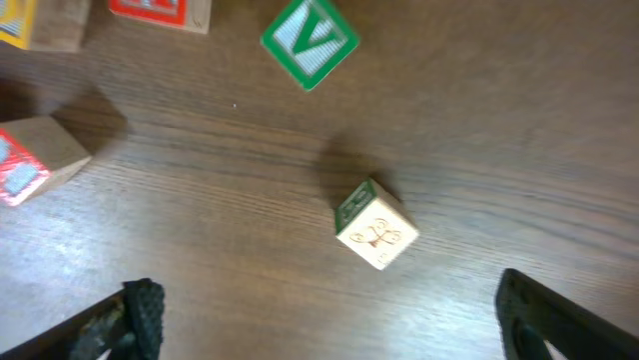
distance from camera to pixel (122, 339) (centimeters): 7.7
